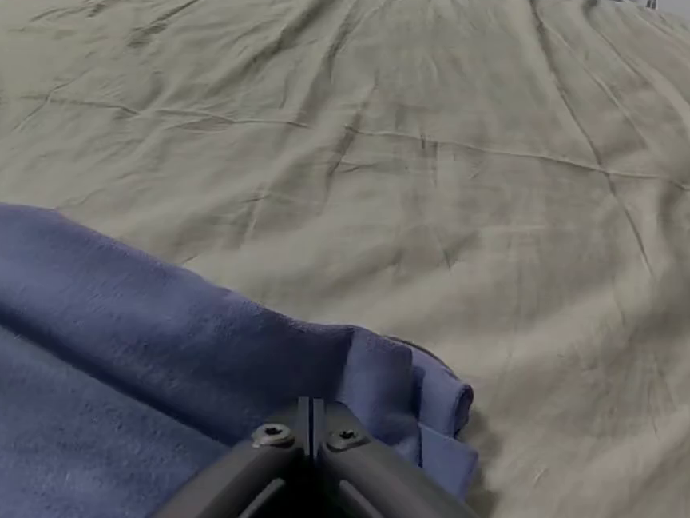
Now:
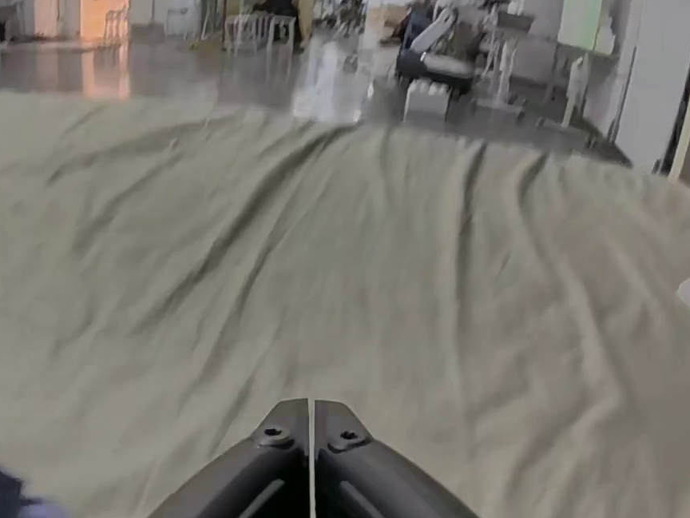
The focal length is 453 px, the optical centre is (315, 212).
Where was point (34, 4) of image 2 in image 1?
out of view
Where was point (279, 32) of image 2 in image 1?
out of view
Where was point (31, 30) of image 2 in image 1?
out of view
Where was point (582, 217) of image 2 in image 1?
[648, 39]
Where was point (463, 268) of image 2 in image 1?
[548, 53]
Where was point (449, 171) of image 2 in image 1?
out of view
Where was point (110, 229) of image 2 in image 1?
[166, 32]
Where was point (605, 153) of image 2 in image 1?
hidden
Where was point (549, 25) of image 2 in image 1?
out of view
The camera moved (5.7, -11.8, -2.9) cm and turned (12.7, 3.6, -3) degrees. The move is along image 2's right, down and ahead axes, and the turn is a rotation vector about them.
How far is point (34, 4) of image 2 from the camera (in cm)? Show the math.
Match in image 1: out of view, so can't triangulate
Depth ≈ 589.2 cm
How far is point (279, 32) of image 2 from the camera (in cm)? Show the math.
Match in image 1: out of view, so can't triangulate
Depth ≈ 572.2 cm
